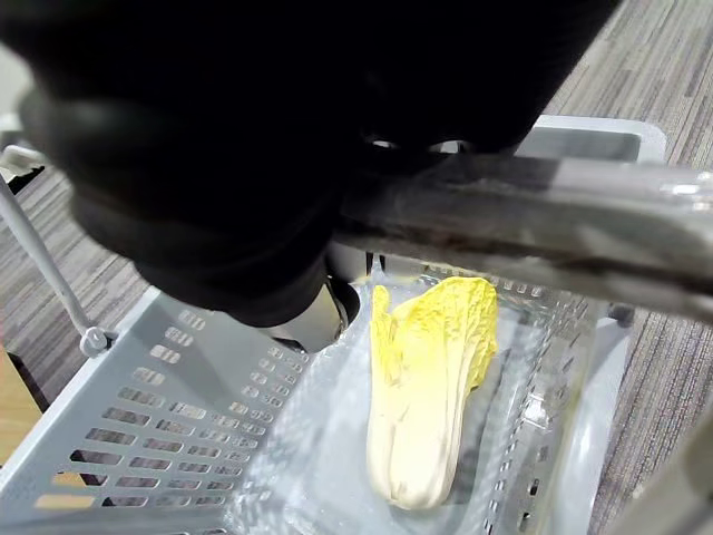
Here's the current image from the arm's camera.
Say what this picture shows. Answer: A yellow and white napa cabbage lies in a grey plastic basket on a grey streaked floor, with dark and metallic gripper parts blocking much of the view from above.
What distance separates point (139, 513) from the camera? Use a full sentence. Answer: The z-distance from the camera to point (139, 513) is 25.7 cm.
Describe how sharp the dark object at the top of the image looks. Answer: It looks blurry and out of focus.
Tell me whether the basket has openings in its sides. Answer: Yes, its sides have rows of slots.
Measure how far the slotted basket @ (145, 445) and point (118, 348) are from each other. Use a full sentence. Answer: Taking depth into account, the slotted basket @ (145, 445) and point (118, 348) are 8.3 cm apart.
